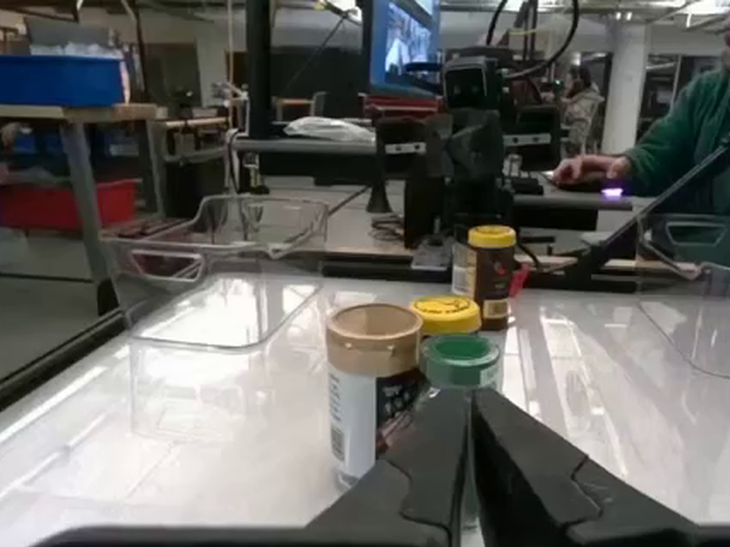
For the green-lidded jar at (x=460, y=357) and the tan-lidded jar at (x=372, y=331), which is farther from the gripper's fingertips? tan-lidded jar
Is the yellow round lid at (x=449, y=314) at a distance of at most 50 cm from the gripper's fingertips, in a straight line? Yes
